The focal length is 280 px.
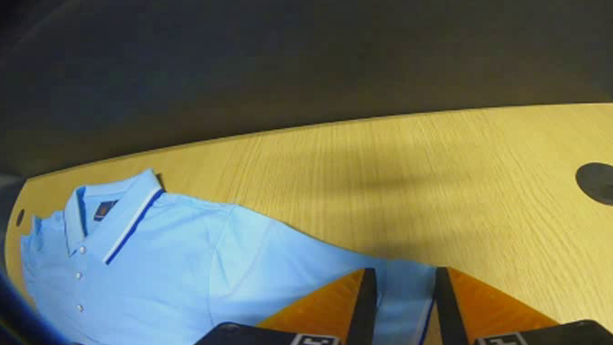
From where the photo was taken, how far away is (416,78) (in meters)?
0.219

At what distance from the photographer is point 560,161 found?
155 mm

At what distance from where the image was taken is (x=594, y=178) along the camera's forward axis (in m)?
0.129

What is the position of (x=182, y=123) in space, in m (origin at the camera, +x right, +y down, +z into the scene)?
(-0.155, -0.062, 0.294)

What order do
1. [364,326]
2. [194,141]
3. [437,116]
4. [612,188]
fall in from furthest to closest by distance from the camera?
[194,141], [437,116], [612,188], [364,326]

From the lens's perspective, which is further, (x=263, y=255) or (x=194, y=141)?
(x=194, y=141)

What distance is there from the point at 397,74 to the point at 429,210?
0.137 metres

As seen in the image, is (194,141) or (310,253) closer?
(310,253)

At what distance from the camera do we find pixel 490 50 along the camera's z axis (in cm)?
17.9

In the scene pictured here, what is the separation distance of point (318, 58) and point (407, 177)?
13.4 centimetres

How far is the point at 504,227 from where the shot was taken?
138 mm

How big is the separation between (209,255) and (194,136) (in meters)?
0.178

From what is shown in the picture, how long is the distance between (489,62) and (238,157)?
26.2 centimetres

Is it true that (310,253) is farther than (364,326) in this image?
Yes

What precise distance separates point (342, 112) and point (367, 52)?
75 mm

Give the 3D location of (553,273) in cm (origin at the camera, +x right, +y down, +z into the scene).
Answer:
(13.7, 7.1, 10.1)

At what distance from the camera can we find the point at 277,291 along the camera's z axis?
158 mm

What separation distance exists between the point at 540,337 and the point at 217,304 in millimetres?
183

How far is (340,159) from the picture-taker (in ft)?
0.755

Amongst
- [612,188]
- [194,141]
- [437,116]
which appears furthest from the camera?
[194,141]

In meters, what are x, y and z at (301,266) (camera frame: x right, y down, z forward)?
(-0.007, 0.066, 0.166)

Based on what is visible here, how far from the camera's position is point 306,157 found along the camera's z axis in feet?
0.804

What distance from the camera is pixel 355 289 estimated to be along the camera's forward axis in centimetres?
11.9
